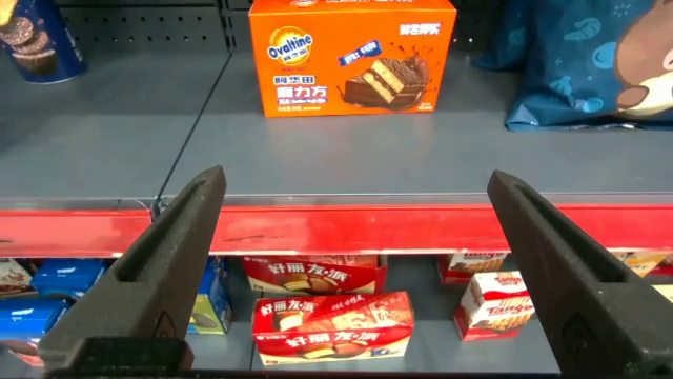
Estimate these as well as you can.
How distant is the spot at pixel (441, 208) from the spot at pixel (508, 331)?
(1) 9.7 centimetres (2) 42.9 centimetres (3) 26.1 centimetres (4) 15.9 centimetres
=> (2)
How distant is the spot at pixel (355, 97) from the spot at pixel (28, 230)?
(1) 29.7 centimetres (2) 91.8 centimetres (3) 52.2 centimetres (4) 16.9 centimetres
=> (1)
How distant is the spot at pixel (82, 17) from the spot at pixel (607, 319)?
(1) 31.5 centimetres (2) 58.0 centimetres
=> (2)
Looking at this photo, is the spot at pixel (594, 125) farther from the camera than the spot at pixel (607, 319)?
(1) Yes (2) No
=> (1)
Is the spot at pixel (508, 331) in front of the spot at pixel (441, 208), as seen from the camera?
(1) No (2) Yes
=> (1)
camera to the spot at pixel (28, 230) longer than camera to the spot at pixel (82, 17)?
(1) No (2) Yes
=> (1)
